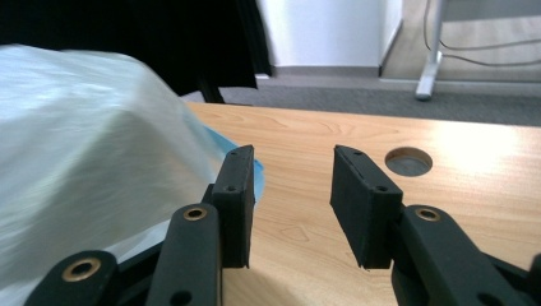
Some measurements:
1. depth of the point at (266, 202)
31.9 cm
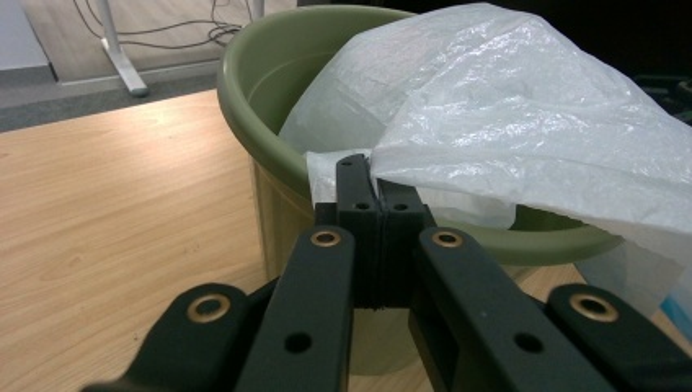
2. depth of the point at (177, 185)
36.3 cm
